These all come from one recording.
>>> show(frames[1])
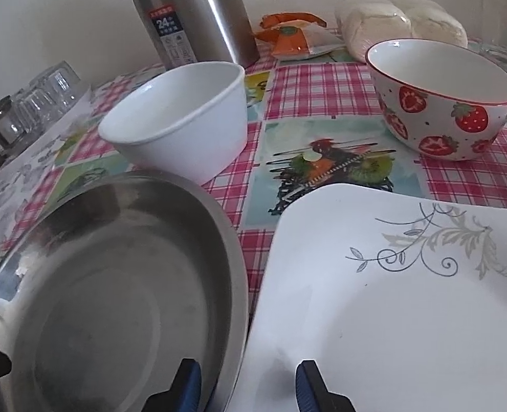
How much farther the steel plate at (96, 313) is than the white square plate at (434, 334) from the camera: 61 millimeters.
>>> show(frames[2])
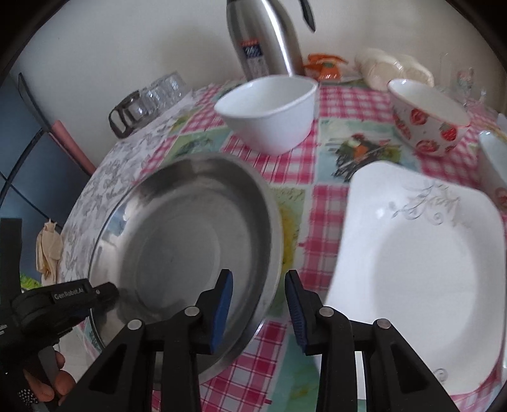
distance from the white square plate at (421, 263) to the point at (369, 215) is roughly 59 millimeters
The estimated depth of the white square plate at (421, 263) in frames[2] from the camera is 106 millimeters.
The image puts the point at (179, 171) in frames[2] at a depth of 211 millimeters.
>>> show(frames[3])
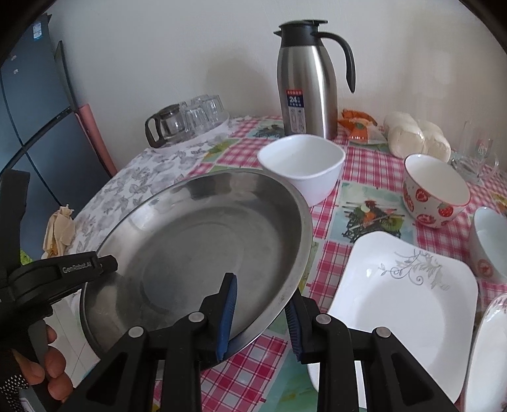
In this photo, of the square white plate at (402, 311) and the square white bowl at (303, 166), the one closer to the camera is the square white plate.
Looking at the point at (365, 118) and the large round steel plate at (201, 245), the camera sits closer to the large round steel plate at (201, 245).
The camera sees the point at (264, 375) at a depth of 131 millimeters.
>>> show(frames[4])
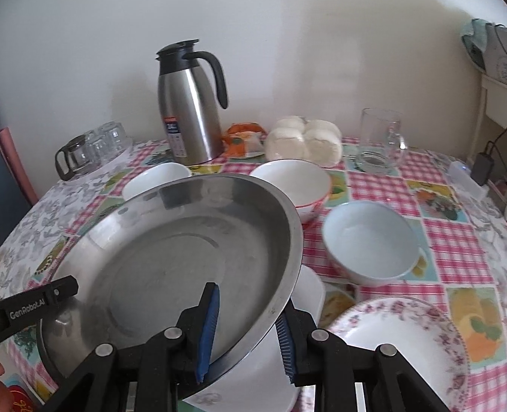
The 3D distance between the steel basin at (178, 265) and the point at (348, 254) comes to 182 millimeters.
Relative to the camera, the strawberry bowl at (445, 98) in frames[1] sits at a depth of 149 millimeters.
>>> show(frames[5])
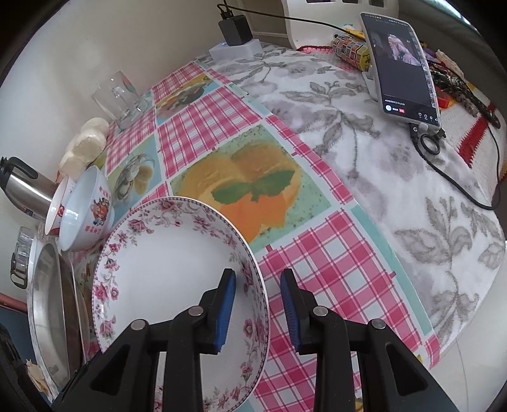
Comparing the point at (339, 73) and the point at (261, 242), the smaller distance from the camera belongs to the point at (261, 242).
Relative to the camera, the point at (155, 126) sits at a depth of 254 millimeters.
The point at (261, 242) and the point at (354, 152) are 111 millimeters apart.
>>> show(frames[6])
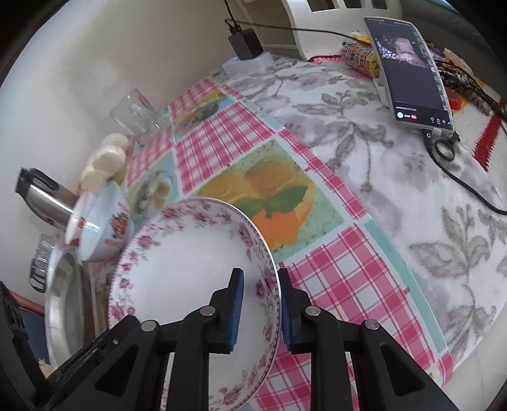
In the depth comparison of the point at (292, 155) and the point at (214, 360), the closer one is the point at (214, 360).
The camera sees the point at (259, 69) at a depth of 301 millimeters.
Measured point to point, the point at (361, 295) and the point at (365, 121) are 166 millimeters apart.
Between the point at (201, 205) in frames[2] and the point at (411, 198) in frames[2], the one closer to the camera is the point at (411, 198) in frames[2].
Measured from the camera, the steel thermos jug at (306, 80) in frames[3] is 332 millimeters away.
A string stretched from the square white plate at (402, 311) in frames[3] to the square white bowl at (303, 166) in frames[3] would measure 256 millimeters.
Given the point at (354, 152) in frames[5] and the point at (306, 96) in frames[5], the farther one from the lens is the point at (306, 96) in frames[5].
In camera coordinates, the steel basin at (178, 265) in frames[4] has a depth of 182 millimeters.
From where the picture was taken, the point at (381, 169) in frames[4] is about 405 millimeters away.
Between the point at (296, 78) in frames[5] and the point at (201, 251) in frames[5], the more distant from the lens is the point at (296, 78) in frames[5].
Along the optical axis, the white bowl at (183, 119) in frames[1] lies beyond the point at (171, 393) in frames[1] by 104 millimeters.
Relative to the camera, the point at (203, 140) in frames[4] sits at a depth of 482 millimeters.
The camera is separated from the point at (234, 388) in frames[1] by 101 millimeters.
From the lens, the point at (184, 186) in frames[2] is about 215 millimeters away.
